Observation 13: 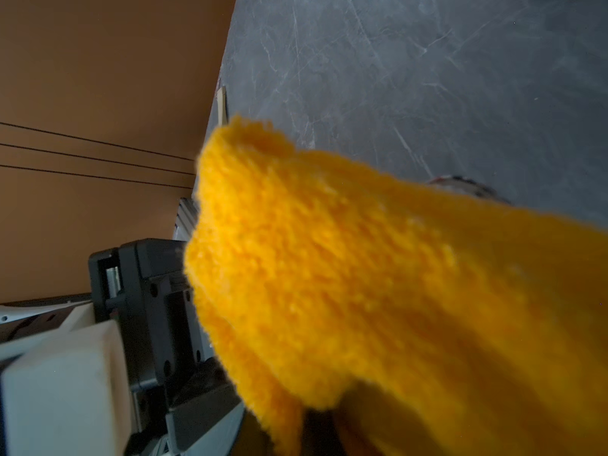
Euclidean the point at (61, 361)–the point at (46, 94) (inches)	23.3
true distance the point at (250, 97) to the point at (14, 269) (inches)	24.4
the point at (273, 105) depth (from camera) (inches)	15.8
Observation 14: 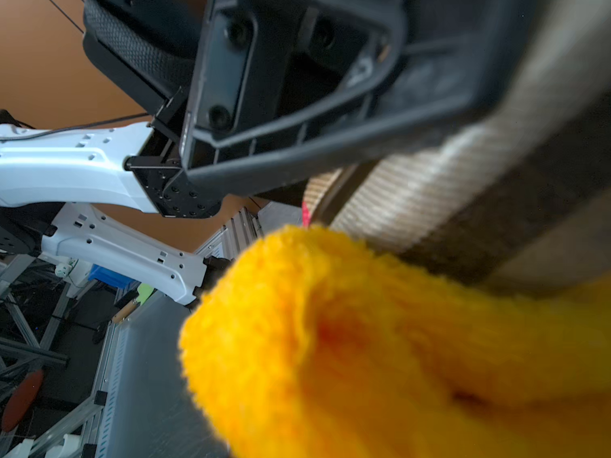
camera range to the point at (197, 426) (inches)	17.8
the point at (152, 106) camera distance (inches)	7.0
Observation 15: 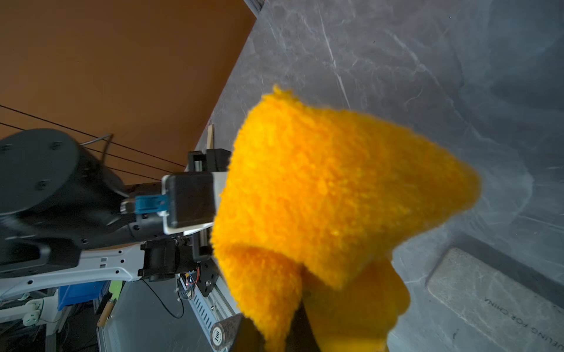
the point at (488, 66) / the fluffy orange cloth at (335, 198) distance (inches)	16.4
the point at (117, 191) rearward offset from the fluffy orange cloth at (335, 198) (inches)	5.0
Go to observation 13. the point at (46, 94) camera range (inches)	16.6
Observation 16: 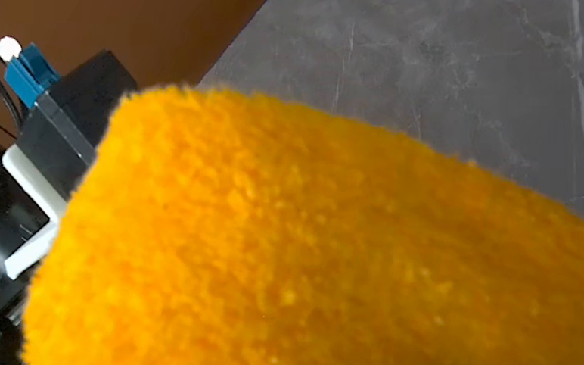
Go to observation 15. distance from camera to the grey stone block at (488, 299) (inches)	8.5
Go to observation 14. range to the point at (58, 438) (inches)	25.0
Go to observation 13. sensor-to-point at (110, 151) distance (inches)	20.5
